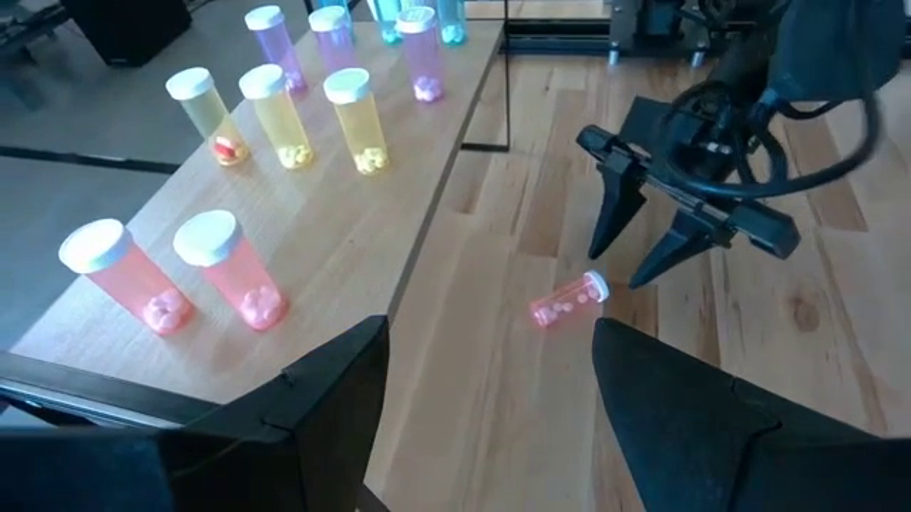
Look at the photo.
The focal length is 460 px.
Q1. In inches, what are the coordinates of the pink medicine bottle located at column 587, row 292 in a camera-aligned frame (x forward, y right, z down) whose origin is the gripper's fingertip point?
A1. 11.4, 4.0, 0.4

